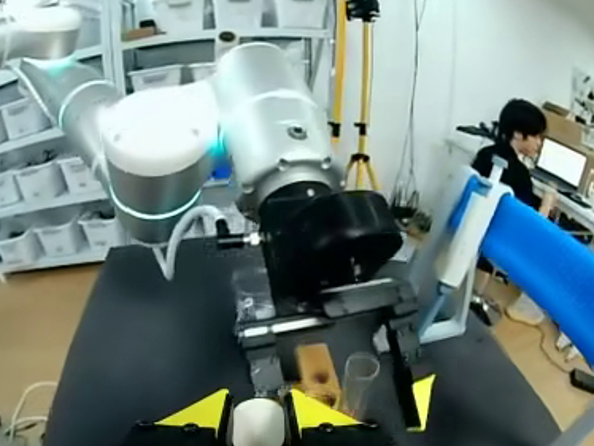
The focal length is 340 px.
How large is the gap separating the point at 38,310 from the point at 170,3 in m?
1.91

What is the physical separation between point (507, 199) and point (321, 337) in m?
0.33

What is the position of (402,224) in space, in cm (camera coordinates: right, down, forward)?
(85.5, -0.5, 263.0)

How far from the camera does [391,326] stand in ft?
0.76

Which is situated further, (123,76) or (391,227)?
(123,76)

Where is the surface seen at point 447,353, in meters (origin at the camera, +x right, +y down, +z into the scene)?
(0.235, 0.189, 0.449)

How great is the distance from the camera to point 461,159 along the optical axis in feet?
8.42

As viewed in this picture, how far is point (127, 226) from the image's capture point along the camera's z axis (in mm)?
331

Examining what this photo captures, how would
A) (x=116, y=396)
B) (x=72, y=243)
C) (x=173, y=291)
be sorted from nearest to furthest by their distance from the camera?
(x=116, y=396), (x=173, y=291), (x=72, y=243)

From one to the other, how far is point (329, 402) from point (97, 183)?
185.3 cm

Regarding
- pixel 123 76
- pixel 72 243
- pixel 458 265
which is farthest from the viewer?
pixel 72 243

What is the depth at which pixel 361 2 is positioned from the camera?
1639mm

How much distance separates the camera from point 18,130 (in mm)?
1427

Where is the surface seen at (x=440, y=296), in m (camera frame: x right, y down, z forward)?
(0.162, 0.076, 0.344)

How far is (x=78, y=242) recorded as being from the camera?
185.6cm

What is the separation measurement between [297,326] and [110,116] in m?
0.23

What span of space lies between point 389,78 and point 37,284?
9.582ft

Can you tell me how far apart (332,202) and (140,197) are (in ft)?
0.64

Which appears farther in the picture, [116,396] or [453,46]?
[453,46]

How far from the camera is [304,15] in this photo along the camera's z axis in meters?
1.58

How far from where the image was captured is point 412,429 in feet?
0.65

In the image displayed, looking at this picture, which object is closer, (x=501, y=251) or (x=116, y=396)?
(x=501, y=251)

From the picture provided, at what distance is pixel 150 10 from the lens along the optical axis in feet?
5.64
